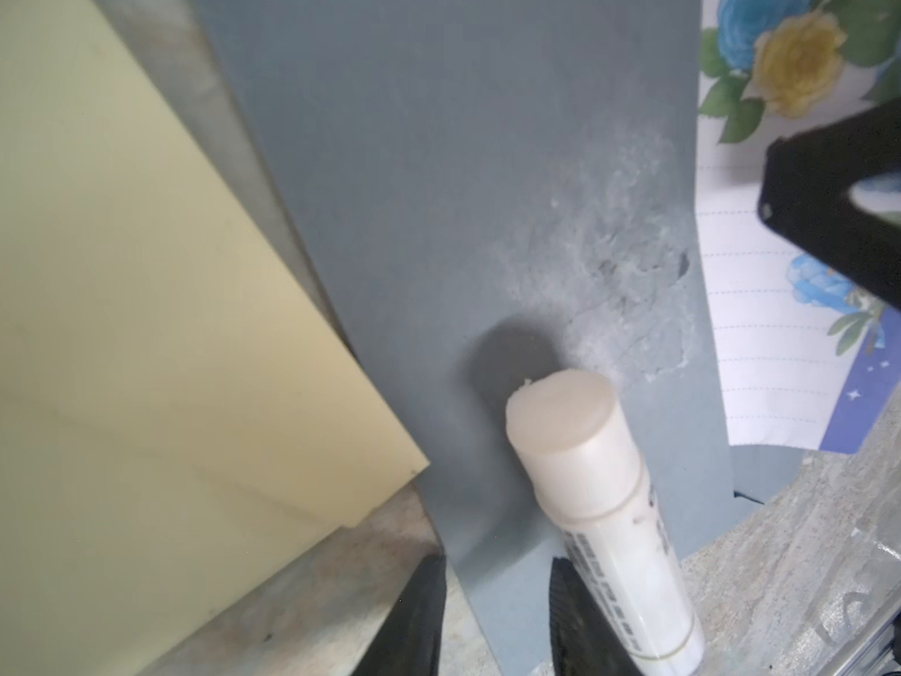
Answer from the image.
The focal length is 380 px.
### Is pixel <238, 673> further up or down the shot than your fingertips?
Down.

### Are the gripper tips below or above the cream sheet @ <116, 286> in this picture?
Below.

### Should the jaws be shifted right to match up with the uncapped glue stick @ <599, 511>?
Yes.

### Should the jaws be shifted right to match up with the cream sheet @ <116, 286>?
No.

